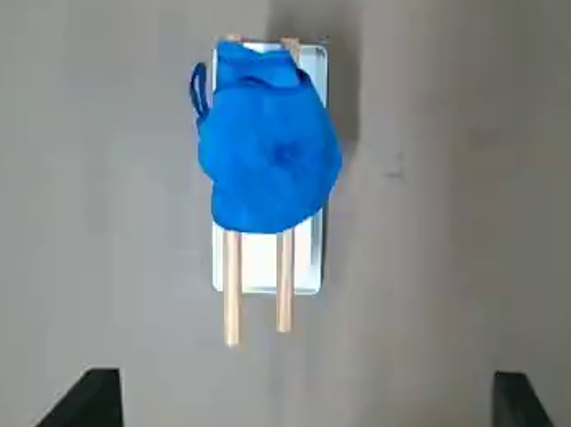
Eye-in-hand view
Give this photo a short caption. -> Blue cloth item over two wooden sticks
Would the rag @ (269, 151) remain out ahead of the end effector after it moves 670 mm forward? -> nope
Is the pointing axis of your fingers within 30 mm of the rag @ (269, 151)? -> nope
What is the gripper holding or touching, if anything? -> Nothing
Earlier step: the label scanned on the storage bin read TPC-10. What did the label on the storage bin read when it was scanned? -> The storage bin's label read TPC-10.
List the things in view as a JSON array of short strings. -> ["blue cloth item with a loop", "two wooden sticks", "white rectangular tray-like object", "two dark gripper fingers", "grey surface"]
